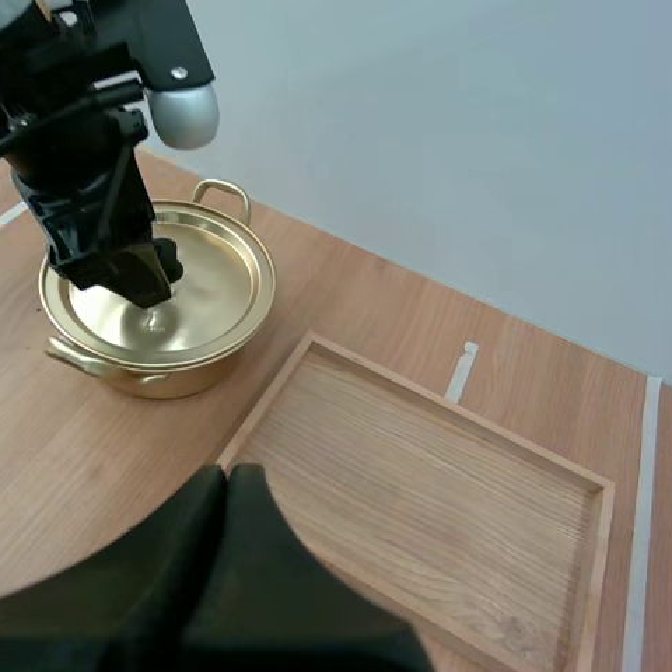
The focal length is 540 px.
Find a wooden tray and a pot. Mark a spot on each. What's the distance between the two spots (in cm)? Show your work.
Wooden tray: pixel (458, 524), depth ≈ 37.9 cm
Pot: pixel (168, 350), depth ≈ 36.4 cm
Offset in the image plane ≈ 23.4 cm
Depth offset = 37.9 − 36.4 = 1.5 cm
Straight-line distance = √(offset in the image plane² + depth offset²) = √(23.4² + 1.5²) = 23.4 cm
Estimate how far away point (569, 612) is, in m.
0.35
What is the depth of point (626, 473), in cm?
42.9
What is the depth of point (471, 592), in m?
0.35
